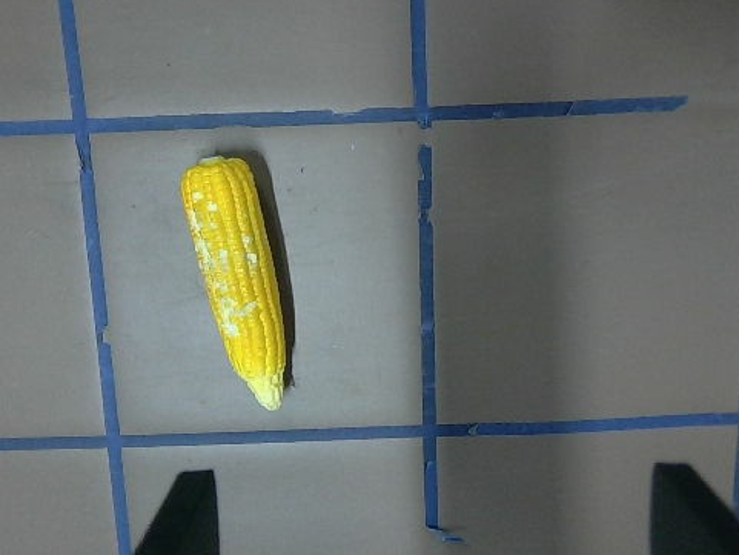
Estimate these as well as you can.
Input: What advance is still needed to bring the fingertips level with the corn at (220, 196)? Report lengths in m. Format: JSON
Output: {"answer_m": 0.305}
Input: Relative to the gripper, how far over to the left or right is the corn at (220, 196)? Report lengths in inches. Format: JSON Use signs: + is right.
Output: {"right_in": -4.4}
